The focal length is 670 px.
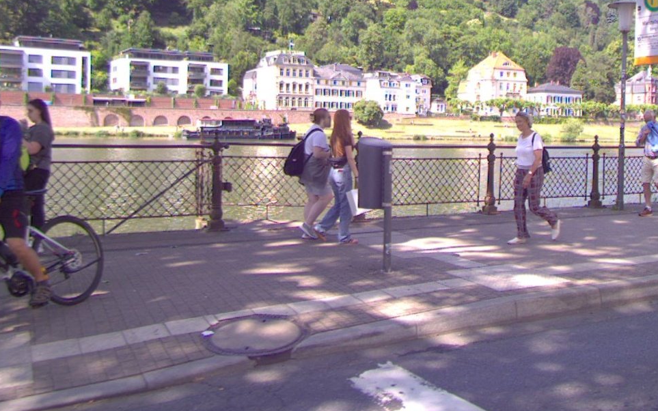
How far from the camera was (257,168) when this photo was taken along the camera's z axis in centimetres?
1013

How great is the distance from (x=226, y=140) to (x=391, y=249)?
336 cm

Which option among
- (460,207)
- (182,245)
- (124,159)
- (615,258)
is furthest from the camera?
(460,207)

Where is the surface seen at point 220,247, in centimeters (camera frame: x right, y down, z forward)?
(-126, 46, 818)

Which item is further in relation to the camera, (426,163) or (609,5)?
(609,5)

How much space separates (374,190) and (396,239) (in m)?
1.82

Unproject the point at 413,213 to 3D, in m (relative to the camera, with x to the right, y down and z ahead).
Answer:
(1.35, 0.12, 10.75)

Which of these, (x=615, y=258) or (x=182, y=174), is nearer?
(x=615, y=258)

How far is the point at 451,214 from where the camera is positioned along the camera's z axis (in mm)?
10712

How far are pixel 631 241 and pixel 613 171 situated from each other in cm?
410

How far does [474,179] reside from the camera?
433 inches

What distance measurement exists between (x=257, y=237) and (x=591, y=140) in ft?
22.4

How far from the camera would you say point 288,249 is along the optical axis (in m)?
8.04

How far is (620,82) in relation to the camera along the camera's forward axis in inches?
461

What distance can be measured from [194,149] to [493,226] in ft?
14.8

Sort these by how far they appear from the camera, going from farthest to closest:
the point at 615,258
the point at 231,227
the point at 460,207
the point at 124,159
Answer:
the point at 460,207, the point at 231,227, the point at 124,159, the point at 615,258

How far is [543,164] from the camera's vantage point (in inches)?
331

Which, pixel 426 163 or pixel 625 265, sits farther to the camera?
pixel 426 163

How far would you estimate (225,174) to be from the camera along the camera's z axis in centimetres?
1012

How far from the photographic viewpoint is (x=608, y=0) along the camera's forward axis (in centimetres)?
1145

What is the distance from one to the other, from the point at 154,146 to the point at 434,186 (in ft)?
14.3

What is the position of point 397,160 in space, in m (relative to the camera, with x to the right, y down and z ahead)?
(1.08, -0.69, 10.46)

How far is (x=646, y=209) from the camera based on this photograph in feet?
36.8
